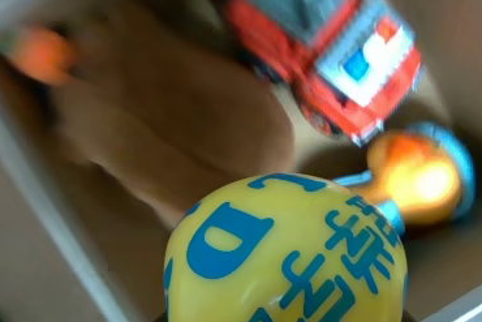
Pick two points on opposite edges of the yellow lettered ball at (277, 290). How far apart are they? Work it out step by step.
Physical size ~ 3.9 cm
Edges: (166, 290), (403, 290)
Size in the image = 403 - 166 = 237 px
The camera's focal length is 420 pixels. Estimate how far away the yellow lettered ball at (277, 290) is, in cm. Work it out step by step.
Depth = focal length * physical size / size in the image = 420 * 3.9 / 237 = 6.9 cm
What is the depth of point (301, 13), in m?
0.163
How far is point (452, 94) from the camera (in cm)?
22.7
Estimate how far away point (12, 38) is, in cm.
15.5
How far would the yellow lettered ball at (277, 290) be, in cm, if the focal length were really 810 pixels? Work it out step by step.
Depth = focal length * physical size / size in the image = 810 * 3.9 / 237 = 13.3 cm
